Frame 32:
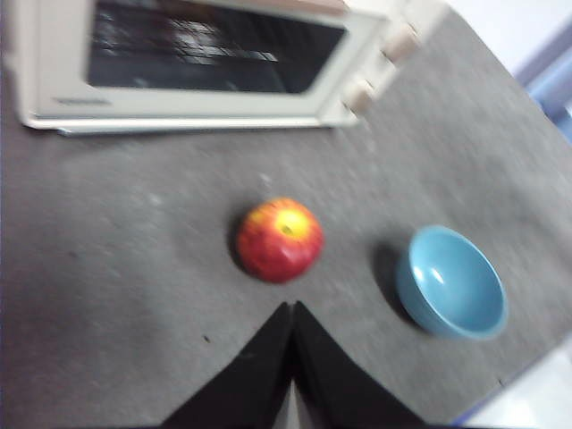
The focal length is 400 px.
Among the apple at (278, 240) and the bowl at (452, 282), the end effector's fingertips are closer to the apple.
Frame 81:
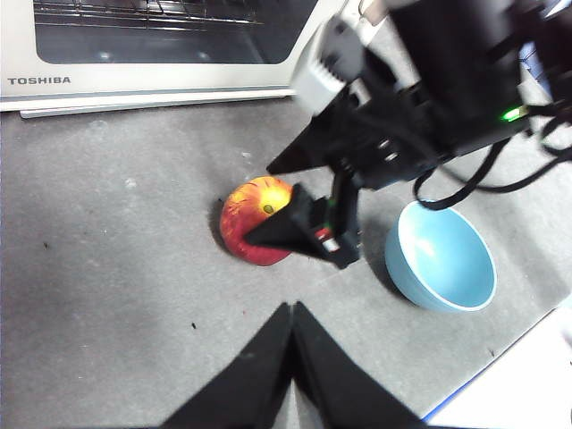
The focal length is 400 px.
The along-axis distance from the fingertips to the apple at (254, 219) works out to 0.208 meters.
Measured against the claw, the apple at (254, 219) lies left.
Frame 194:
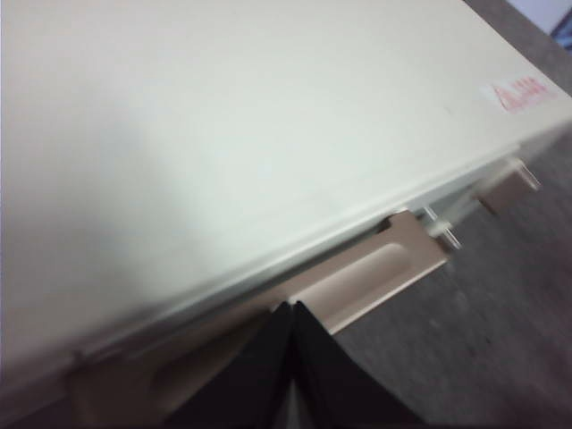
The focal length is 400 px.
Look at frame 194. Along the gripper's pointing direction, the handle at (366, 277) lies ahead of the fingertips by 0.019 meters.
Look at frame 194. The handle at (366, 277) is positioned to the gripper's right.
